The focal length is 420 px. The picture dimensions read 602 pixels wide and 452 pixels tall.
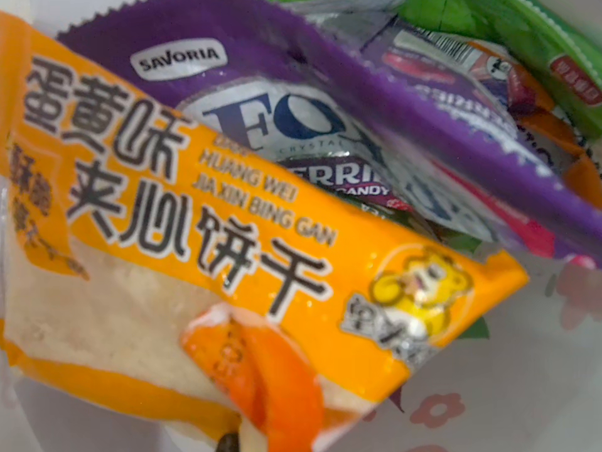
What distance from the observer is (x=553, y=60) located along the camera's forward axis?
0.159 metres

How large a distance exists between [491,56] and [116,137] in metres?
0.150

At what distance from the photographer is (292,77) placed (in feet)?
0.361

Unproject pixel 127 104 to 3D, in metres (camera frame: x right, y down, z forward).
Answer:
(-0.036, -0.024, 0.083)

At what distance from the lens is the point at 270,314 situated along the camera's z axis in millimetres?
82

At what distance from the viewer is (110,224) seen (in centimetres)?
8.5

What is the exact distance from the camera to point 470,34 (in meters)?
0.183

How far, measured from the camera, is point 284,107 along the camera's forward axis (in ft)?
0.393

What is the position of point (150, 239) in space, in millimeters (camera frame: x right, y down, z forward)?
(-31, 3, 84)

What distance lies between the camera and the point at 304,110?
12.1 centimetres

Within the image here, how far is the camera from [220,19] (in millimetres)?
100

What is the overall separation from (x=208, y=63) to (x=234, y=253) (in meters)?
0.053

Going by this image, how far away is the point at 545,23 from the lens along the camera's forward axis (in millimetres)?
150

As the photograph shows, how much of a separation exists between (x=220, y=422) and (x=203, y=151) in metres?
0.054

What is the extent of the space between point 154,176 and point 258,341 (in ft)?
0.121

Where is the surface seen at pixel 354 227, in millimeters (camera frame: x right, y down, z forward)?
(9, 0, 78)

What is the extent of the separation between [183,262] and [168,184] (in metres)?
0.015
